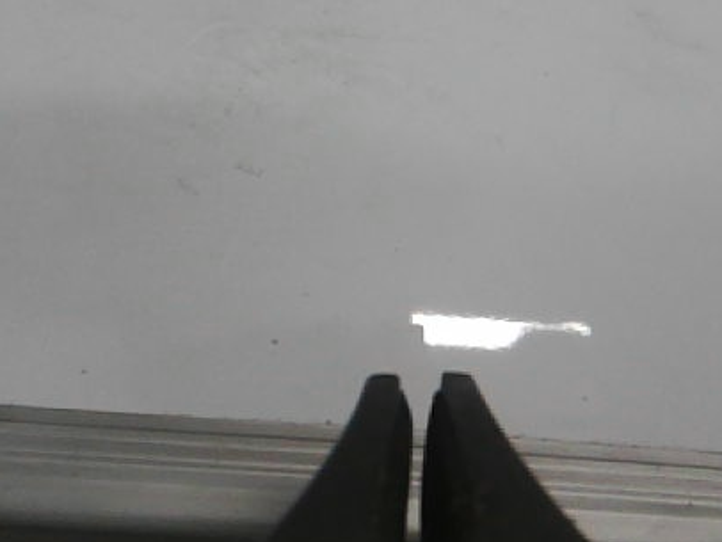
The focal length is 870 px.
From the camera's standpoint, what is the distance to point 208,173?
0.17 m

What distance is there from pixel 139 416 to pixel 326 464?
89 millimetres

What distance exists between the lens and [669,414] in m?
0.17

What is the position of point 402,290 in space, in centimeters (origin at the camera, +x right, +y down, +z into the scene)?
(0.8, 0.4, 17.2)

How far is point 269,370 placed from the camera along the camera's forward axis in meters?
0.17

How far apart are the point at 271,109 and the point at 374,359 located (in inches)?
2.08

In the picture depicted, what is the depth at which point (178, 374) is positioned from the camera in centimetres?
17.2

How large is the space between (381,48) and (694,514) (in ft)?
0.36

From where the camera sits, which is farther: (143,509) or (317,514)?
(143,509)

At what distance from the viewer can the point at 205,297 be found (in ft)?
0.56

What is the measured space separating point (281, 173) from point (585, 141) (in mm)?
60

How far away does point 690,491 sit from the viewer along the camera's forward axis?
0.562 ft

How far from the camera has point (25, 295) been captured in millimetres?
172

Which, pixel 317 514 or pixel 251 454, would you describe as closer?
pixel 317 514

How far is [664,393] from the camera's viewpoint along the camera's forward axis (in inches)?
6.74

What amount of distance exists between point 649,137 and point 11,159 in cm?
12.3

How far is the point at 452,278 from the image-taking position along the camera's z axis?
6.75 inches

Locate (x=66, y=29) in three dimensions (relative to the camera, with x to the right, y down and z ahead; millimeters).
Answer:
(-56, -47, 171)

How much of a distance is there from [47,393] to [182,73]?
65 mm

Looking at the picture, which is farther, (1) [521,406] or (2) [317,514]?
(1) [521,406]

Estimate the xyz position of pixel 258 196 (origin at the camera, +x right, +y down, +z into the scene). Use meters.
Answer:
(-0.020, -0.015, 0.171)
